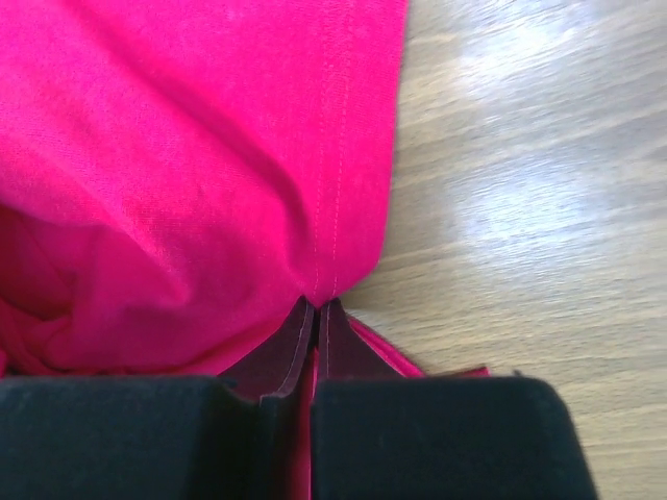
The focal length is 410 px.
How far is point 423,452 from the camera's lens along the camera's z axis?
30 millimetres

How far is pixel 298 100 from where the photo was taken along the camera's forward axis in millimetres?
123

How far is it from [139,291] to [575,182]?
151mm

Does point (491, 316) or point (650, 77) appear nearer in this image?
point (650, 77)

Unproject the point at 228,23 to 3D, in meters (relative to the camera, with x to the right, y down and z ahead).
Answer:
(-0.031, -0.066, 0.116)

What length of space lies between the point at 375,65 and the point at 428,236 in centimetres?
5.7

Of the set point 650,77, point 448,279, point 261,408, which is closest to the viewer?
point 261,408

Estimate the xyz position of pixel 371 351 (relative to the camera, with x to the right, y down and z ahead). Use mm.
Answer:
(8, 23, 94)

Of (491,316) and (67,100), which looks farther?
(491,316)

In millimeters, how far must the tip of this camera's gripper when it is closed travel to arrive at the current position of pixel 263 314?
21

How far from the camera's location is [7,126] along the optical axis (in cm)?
13.0

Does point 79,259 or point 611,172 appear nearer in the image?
point 611,172

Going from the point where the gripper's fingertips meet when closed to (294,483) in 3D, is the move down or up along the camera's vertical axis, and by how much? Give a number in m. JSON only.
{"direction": "down", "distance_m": 0.023}

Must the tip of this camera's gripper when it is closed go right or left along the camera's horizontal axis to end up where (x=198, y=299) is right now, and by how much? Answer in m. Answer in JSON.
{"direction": "left", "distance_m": 0.044}

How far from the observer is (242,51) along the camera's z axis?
4.67 inches

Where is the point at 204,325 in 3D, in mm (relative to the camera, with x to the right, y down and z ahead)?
(-50, 28, 155)

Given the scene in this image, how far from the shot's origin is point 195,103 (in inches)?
4.92

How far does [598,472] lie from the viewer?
0.169 metres

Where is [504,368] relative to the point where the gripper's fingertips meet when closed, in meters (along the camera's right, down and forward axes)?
(0.070, 0.025, 0.006)

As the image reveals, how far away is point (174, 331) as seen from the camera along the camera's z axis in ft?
0.515

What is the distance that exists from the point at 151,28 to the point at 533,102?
0.113 metres

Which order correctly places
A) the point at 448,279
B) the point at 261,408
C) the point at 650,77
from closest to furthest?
the point at 261,408 → the point at 650,77 → the point at 448,279

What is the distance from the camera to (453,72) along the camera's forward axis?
118 millimetres

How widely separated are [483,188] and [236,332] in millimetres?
103

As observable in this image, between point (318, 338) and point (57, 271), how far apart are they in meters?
0.113

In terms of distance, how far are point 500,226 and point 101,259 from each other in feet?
0.459

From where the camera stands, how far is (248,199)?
13.3 cm
